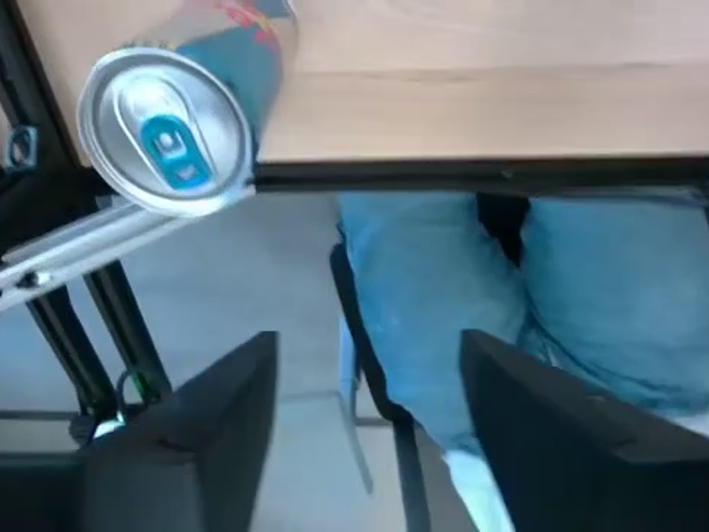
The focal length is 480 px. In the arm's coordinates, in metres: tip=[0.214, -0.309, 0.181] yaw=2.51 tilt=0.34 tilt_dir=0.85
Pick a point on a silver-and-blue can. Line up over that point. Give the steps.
Silver-and-blue can: pixel (180, 90)
Going straight down, the gripper lands at: (361, 78)
Error right in the image ≈ -0.050 m
Error up in the image ≈ 0.041 m (measured in the arm's xy plane; from this camera angle, the point appears below the landing spot)
Image right, in the arm's axes = (cos(yaw), sin(yaw)) = (cos(2.51), sin(2.51)) = (-0.807, 0.590)
Image up, in the arm's axes = (-sin(yaw), cos(yaw)) = (-0.590, -0.807)
Move = error right · image right + error up · image up = -0.050 · (-0.807, 0.590) + 0.041 · (-0.590, -0.807) = (0.016, -0.063) m
New position = tip + move = (0.214, -0.309) + (0.016, -0.063) = (0.230, -0.372) m
Length of the move = √(0.016² + (-0.063)²) = 0.065 m
Lined up before the move (within 0.02 m)? 0.065 ≥ 0.02, so no
